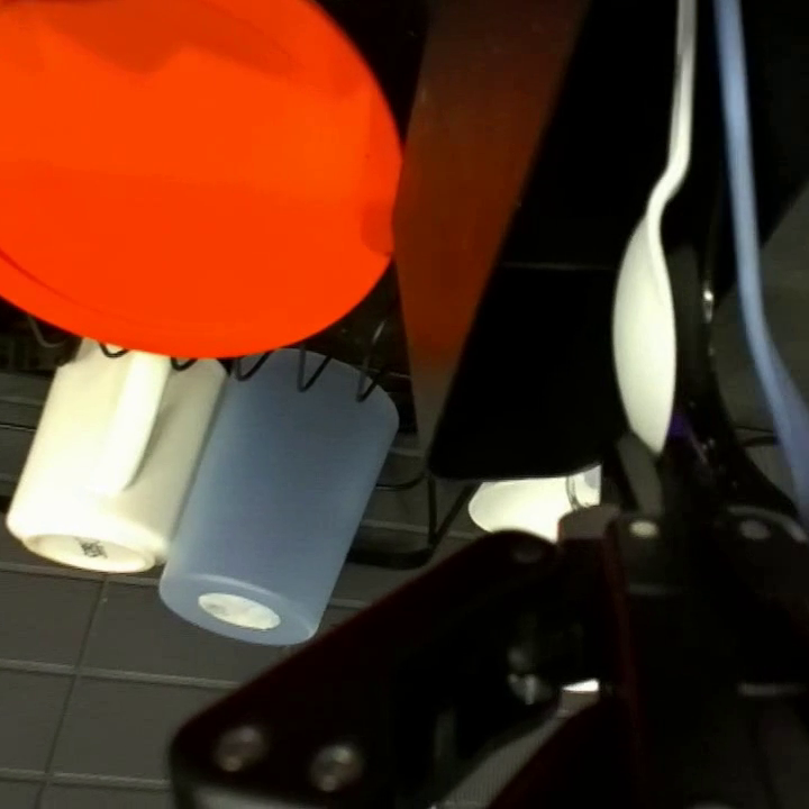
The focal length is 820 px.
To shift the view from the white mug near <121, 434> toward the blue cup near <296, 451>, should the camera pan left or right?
right
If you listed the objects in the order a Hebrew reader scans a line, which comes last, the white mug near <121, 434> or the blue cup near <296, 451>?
the white mug
